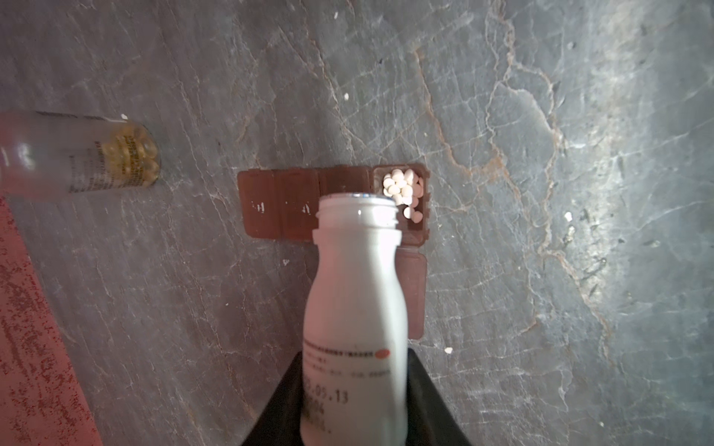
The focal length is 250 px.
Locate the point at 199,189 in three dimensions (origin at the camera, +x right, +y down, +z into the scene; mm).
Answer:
(-123, -24, 200)

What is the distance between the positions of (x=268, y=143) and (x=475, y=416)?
0.701 ft

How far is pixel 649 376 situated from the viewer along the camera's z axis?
123 millimetres

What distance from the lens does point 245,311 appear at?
0.701 ft

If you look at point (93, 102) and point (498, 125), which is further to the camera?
point (93, 102)

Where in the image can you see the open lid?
(415, 293)

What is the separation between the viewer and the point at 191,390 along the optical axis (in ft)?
0.895

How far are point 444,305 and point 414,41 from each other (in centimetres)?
13.6

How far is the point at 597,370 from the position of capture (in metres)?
0.130

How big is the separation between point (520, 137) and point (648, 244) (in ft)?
0.231

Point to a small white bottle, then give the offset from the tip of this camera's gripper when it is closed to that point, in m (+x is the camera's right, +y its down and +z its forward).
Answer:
(355, 293), offset (0.001, -0.032, -0.023)

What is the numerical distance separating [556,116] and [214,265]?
24.7 centimetres

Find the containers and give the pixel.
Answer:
[278,205]

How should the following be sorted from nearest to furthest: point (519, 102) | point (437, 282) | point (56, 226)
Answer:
point (519, 102) < point (437, 282) < point (56, 226)

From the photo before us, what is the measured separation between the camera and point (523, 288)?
0.134 metres

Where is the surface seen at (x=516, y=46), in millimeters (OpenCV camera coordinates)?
(72, -73, 112)

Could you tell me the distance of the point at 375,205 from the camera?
0.075 m

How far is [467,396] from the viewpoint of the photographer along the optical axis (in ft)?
0.523

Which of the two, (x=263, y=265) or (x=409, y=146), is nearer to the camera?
(x=409, y=146)

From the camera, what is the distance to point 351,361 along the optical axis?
0.067 meters
